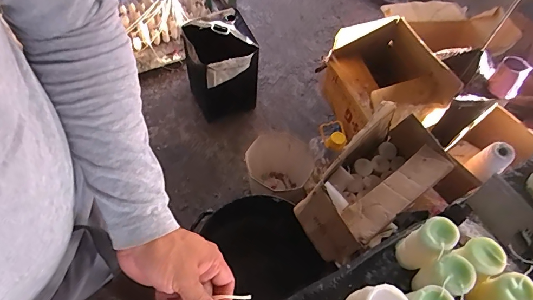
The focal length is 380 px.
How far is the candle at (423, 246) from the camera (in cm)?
57.7
